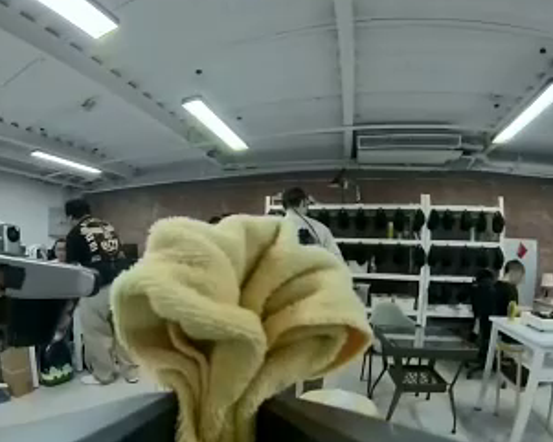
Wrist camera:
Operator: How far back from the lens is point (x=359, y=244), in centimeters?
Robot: 354.8 centimeters
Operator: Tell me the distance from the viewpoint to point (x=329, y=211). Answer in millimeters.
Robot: 3670 millimeters
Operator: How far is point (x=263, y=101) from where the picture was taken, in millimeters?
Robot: 3076 millimeters
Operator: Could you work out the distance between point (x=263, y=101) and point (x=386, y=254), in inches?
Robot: 92.4 inches
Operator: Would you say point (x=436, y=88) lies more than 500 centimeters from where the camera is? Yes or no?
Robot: no
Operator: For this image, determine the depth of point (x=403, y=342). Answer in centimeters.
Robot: 184.2 centimeters
